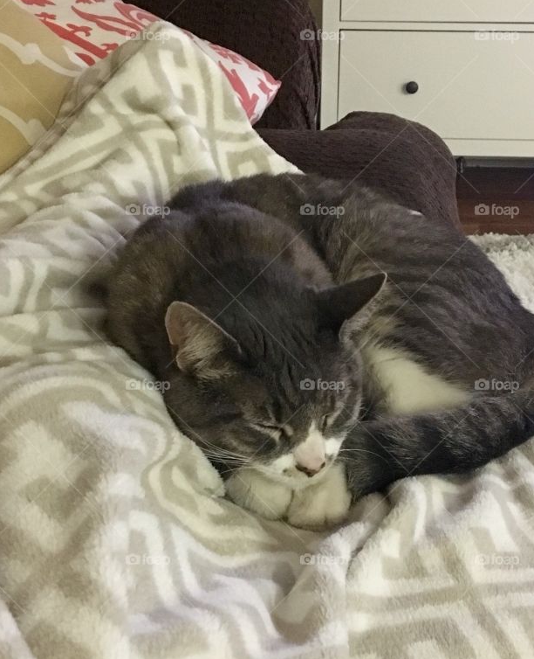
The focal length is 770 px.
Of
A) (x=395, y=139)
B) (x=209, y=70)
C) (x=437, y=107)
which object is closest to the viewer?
(x=209, y=70)

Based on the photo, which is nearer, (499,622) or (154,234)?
(499,622)

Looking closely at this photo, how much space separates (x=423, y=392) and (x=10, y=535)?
22.8 inches

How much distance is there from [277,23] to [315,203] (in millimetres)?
572

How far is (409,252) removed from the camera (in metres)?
1.12

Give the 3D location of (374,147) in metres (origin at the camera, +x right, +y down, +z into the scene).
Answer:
(0.19, -0.33, 1.37)

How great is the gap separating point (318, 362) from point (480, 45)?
188cm

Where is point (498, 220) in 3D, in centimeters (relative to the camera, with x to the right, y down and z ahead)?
(75, -35, 247)

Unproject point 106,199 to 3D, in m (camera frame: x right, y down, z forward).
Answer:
(-0.21, -0.17, 1.02)

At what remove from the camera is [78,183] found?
1.01 m

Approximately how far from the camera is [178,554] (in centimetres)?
68

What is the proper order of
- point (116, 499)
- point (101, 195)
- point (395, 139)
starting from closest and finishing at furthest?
point (116, 499) → point (101, 195) → point (395, 139)

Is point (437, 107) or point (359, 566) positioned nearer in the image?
point (359, 566)

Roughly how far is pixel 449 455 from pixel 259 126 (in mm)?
942

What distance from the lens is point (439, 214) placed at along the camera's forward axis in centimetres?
136

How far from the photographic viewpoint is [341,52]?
249 cm

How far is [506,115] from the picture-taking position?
8.29ft

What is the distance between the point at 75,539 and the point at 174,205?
62 centimetres

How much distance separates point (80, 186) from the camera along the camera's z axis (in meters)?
1.01

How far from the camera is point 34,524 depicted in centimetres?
62

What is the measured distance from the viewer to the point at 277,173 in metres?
1.23

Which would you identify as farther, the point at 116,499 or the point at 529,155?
the point at 529,155

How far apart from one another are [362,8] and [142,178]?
5.35 feet
